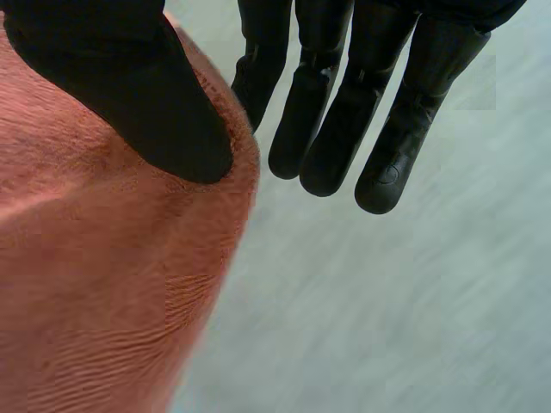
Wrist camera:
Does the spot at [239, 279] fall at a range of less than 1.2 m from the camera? yes
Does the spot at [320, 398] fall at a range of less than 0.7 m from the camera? yes
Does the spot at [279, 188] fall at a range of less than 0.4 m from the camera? no
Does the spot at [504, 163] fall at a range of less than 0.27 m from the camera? no
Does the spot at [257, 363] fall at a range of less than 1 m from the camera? yes
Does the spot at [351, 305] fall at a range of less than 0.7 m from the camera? yes
